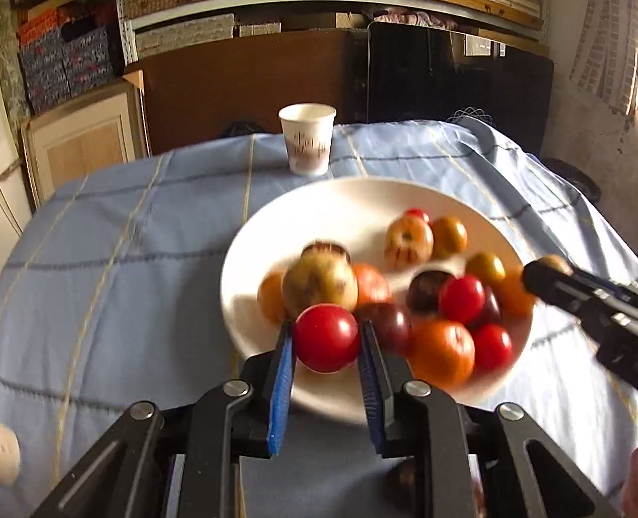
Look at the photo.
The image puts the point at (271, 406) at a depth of 71 mm.
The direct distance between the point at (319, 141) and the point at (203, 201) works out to 165 mm.
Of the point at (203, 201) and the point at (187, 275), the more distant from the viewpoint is the point at (203, 201).
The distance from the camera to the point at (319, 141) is 369 mm.
